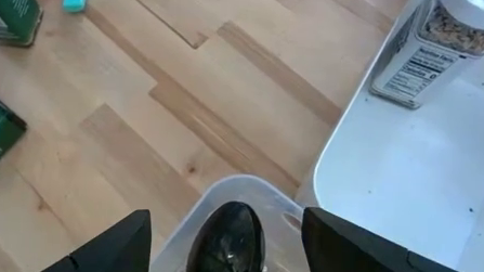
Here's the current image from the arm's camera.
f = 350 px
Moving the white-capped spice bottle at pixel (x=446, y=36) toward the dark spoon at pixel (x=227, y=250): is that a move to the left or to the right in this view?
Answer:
left
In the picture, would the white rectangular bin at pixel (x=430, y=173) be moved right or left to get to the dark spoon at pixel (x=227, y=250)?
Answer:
left
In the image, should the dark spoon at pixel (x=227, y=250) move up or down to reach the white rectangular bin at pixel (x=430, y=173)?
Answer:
up
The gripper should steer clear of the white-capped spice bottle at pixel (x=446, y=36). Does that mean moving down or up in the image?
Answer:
down
